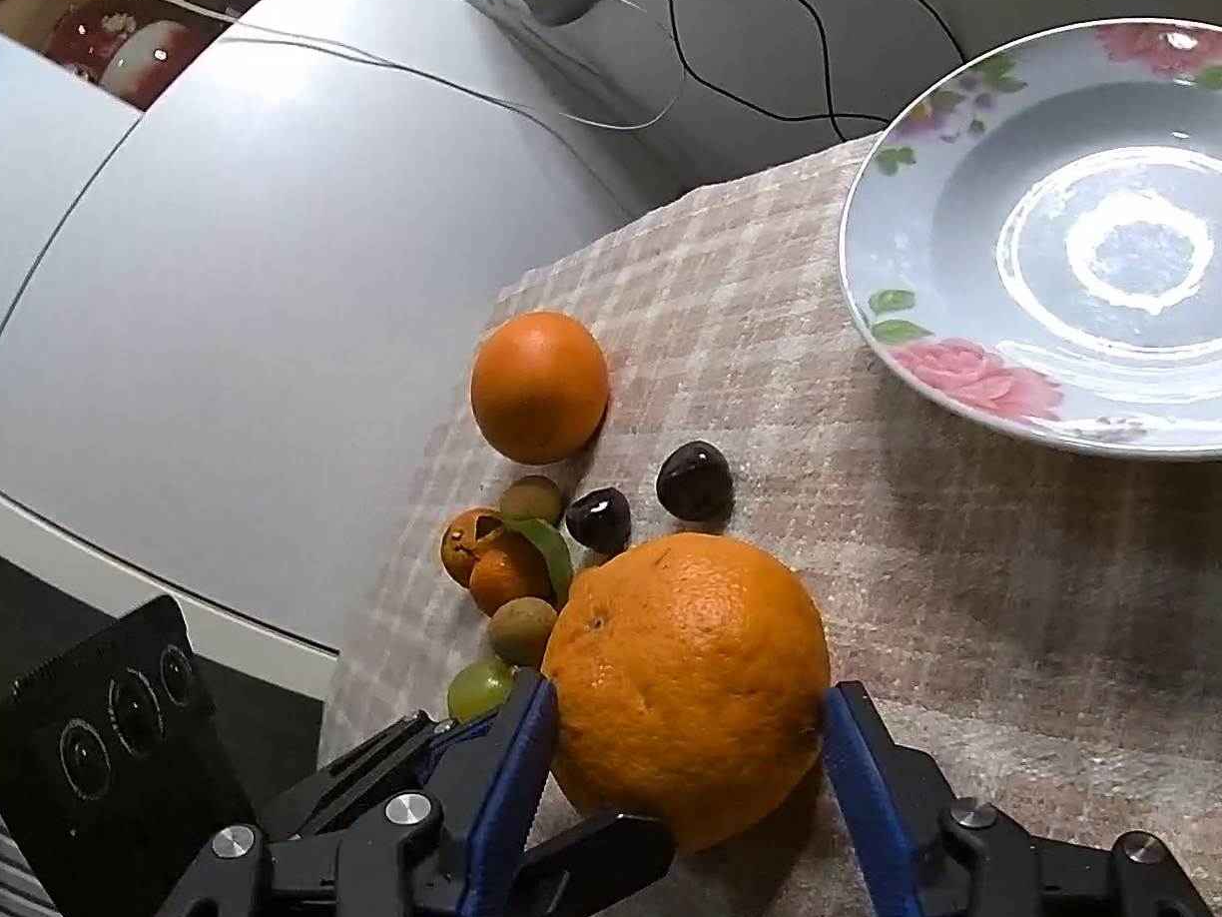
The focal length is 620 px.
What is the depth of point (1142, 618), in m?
0.101
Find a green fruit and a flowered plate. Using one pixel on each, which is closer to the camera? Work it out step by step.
Green fruit: at (520, 628), depth: about 22.0 cm
Flowered plate: at (1119, 236), depth: about 12.7 cm
Comparison: 12.7 < 22.0
Closer: flowered plate
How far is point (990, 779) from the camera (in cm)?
11.1
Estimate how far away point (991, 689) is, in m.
0.120
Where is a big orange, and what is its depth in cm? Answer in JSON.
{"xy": [687, 655], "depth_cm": 11.2}
